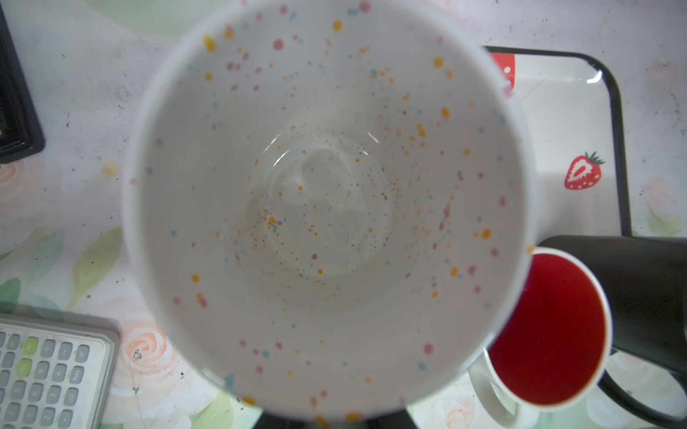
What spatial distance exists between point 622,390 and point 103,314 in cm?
41.5

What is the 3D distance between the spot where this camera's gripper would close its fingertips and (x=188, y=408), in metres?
0.183

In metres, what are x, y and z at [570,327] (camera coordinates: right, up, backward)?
(0.155, -0.074, -0.159)

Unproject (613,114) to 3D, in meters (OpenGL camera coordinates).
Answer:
(0.272, 0.083, -0.235)

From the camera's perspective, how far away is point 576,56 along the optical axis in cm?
23.2

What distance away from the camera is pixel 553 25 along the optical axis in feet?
0.831

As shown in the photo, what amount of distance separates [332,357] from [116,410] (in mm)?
232

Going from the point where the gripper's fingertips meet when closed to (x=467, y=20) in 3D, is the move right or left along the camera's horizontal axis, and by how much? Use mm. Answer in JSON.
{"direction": "right", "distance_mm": 135}

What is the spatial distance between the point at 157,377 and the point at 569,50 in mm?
483

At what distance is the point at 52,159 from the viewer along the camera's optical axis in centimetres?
19.5

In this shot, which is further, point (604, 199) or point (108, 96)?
point (604, 199)

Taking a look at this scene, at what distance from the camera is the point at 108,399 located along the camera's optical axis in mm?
188

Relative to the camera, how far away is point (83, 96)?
0.659 ft

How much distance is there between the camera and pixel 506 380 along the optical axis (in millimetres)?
145

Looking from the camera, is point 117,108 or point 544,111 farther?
point 544,111

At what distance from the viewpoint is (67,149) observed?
197 millimetres

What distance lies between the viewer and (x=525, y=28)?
249 mm

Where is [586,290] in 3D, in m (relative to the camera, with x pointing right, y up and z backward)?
(0.155, -0.048, -0.148)

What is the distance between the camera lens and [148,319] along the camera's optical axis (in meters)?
0.195

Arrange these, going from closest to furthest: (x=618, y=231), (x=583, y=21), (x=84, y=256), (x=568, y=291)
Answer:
(x=568, y=291) → (x=84, y=256) → (x=618, y=231) → (x=583, y=21)

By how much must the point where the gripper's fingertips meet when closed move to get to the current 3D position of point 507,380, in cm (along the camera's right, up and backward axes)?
(10.6, -4.8, -5.2)

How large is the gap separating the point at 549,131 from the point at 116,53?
1.329 ft

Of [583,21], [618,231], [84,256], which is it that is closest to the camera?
[84,256]

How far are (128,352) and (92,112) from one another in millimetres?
186

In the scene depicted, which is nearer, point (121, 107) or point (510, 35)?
point (121, 107)

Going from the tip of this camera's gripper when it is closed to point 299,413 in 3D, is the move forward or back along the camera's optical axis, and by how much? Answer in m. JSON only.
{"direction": "back", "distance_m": 0.040}

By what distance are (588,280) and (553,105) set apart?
180 mm
